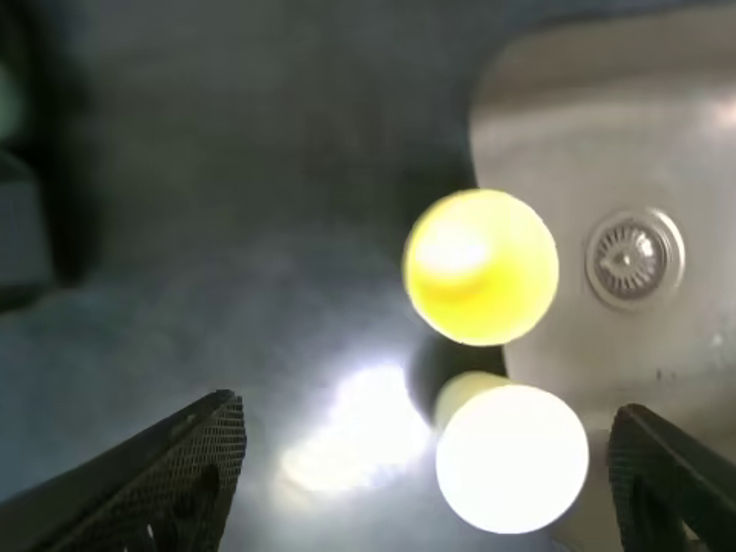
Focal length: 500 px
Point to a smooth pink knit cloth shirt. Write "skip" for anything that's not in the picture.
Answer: skip
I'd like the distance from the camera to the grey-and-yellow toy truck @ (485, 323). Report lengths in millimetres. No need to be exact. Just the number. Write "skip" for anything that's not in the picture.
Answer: skip
